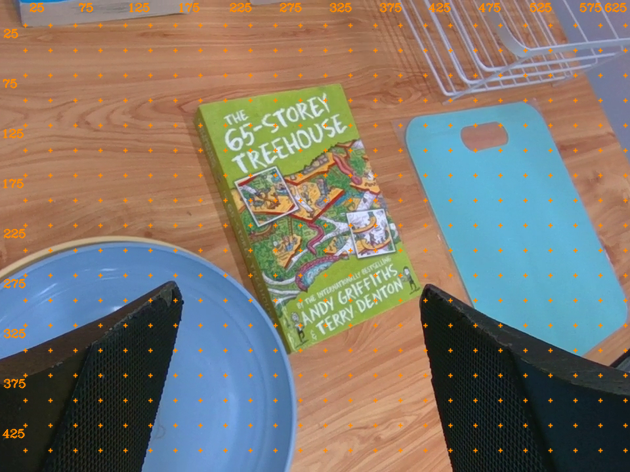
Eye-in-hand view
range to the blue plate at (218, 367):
11.1 inches
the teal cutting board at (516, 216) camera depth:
19.2 inches
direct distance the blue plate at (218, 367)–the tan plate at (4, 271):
5.4 inches
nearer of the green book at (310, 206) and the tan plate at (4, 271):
the tan plate
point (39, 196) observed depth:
10.7 inches
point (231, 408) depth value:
10.9 inches
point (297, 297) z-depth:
12.2 inches
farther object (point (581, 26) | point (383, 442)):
point (581, 26)
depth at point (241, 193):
12.3 inches
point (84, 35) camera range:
12.5 inches
